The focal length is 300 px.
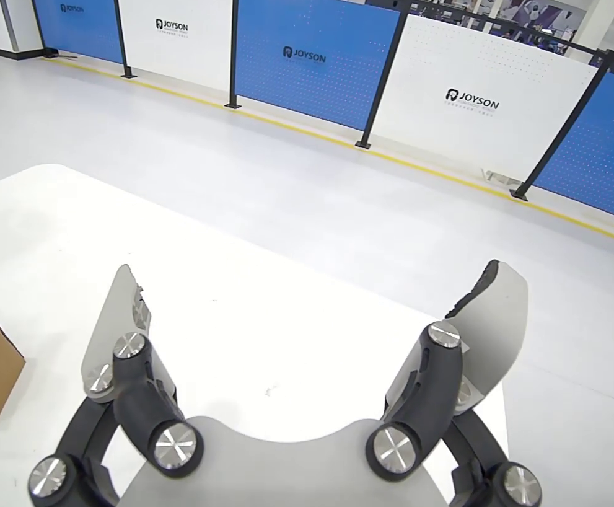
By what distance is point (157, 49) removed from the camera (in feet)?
9.440

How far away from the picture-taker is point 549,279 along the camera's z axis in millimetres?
1751

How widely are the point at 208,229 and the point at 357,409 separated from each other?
0.399 meters

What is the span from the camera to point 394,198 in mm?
2139

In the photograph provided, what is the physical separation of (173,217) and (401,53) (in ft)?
7.942

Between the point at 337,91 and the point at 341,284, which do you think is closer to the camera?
the point at 341,284

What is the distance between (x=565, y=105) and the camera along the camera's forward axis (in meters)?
2.077

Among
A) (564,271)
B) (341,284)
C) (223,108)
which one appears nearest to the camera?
(341,284)

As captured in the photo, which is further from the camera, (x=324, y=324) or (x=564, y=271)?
(x=564, y=271)

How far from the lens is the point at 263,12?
2.344m

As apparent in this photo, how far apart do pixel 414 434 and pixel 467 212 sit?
7.825 ft

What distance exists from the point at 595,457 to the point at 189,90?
3990 mm

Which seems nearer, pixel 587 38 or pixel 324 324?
pixel 324 324

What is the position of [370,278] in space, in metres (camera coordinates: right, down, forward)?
(0.296, 0.146, 1.509)

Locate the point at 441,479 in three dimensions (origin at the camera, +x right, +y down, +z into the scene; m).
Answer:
(0.145, 0.249, 0.323)

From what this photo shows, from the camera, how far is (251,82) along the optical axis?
2.714 metres

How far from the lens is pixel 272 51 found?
98.25 inches

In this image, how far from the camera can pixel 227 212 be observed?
171.2 cm

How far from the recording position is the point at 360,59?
2342 mm

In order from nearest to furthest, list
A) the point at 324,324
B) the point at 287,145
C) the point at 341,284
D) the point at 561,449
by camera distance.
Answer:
the point at 324,324 < the point at 341,284 < the point at 561,449 < the point at 287,145

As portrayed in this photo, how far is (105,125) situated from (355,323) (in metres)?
2.692

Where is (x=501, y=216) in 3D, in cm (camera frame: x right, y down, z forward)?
(141.7, -25.0, 221.0)

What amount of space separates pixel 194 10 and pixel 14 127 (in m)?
1.743
